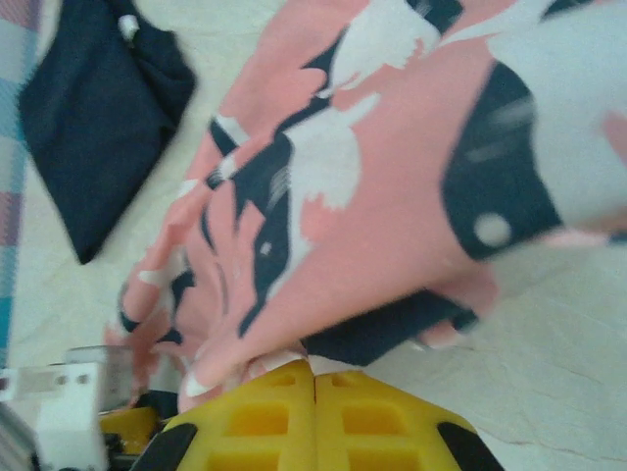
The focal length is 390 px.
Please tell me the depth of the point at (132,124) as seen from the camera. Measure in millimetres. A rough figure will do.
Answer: 377 millimeters
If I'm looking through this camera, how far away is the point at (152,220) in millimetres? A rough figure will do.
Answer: 390 millimeters
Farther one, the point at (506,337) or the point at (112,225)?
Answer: the point at (112,225)
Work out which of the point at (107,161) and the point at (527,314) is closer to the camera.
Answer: the point at (527,314)
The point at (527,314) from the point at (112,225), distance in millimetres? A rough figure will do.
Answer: 400 millimeters
